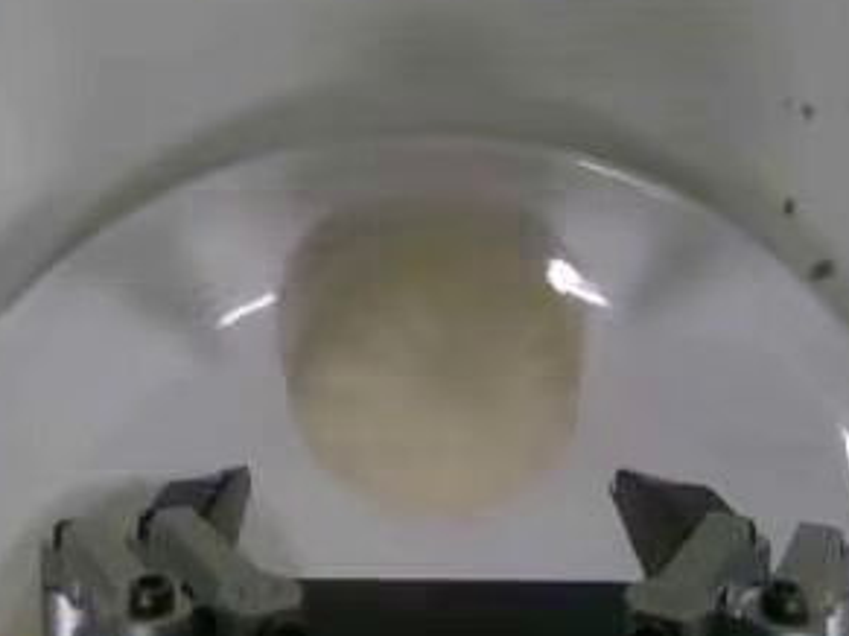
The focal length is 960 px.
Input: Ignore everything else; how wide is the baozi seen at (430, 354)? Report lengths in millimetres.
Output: The width across the baozi seen at (430, 354) works out to 86 millimetres.
